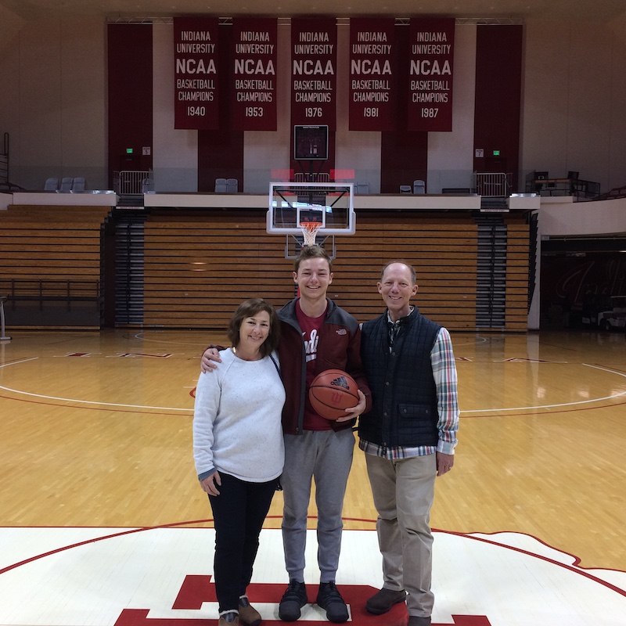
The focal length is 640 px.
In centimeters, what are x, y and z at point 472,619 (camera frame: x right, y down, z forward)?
(69, 133, 279)

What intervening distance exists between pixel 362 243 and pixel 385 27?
6.55 meters

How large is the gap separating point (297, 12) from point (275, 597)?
773 inches

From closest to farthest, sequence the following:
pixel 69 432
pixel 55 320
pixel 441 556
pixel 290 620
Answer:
pixel 290 620, pixel 441 556, pixel 69 432, pixel 55 320

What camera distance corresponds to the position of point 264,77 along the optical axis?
19.6 m

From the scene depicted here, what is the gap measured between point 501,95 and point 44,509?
1957 cm

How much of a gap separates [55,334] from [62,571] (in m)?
15.3

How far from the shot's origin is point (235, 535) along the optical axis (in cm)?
256

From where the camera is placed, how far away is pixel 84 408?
24.7 feet

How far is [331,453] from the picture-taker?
2814 millimetres

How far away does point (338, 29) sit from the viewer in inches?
789

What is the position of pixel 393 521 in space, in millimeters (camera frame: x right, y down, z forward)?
(359, 934, 2881)

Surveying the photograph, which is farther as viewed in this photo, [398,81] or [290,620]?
[398,81]

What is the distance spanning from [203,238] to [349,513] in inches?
645

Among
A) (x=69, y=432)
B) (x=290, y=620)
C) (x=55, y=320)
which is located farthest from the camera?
(x=55, y=320)

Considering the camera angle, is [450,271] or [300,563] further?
[450,271]

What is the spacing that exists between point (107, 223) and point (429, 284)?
1007cm

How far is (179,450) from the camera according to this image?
5.73 metres

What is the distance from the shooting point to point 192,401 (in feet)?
26.5

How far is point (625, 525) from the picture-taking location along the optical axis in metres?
4.03

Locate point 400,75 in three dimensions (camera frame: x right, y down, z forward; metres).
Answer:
(2.71, -7.39, 20.02)

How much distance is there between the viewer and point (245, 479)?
2592 millimetres

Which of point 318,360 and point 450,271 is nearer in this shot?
point 318,360
